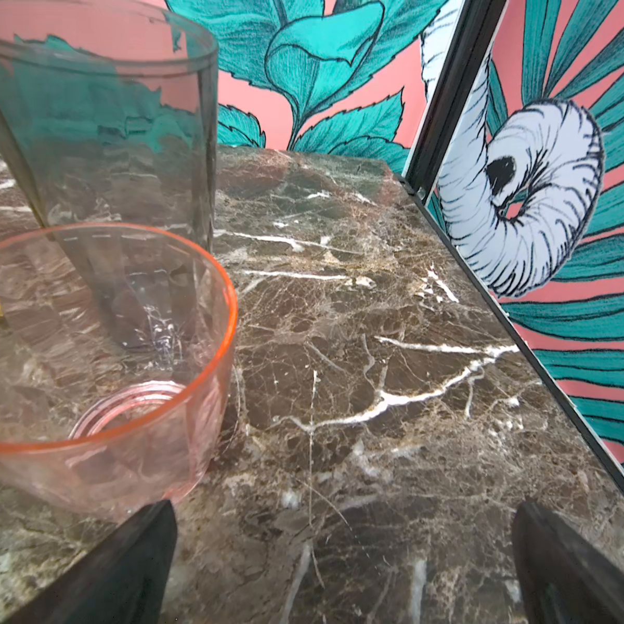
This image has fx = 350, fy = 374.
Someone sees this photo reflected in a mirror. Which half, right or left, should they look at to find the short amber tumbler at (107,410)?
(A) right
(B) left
(A) right
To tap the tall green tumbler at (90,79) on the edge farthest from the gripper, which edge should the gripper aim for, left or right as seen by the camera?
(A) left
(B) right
(A) left
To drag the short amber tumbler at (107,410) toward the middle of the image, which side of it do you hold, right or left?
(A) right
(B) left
(A) right
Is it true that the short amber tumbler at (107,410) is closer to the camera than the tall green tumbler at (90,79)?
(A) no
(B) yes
(A) no
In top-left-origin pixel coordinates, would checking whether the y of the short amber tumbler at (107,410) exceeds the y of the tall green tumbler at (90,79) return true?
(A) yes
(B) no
(A) yes
